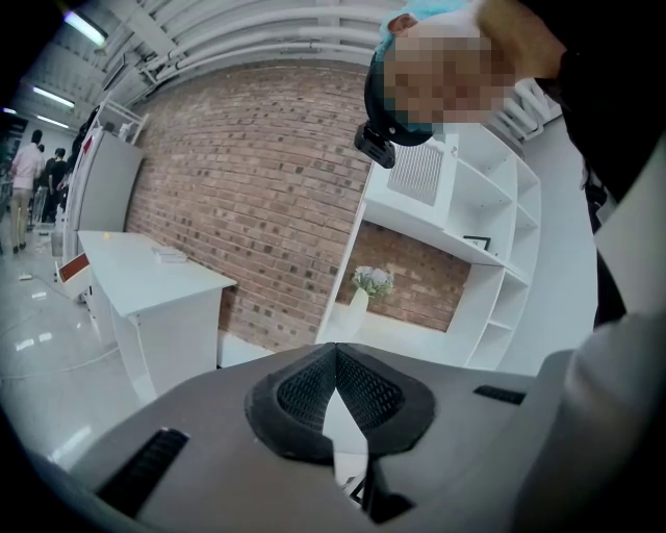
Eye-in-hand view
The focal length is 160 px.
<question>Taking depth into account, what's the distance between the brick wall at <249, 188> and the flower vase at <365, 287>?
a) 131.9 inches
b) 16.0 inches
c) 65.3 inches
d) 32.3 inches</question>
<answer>d</answer>
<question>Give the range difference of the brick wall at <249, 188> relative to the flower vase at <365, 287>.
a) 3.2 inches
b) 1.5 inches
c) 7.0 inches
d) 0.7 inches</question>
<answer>c</answer>
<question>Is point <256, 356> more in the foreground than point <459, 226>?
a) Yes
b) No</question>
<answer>b</answer>
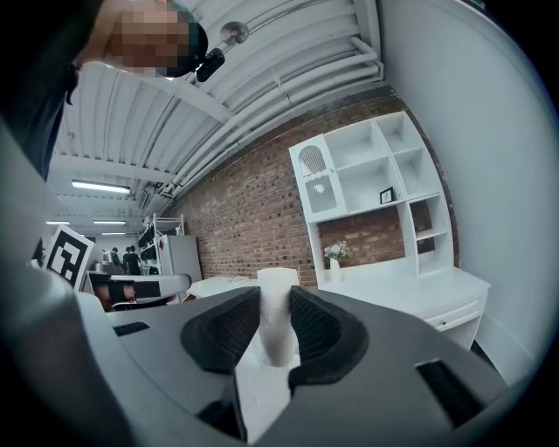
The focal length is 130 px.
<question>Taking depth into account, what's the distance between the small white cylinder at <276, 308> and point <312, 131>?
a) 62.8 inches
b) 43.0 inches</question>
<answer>a</answer>
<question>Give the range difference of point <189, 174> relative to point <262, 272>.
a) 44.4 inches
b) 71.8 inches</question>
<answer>b</answer>
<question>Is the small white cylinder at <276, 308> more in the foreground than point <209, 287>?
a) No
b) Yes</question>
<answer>b</answer>
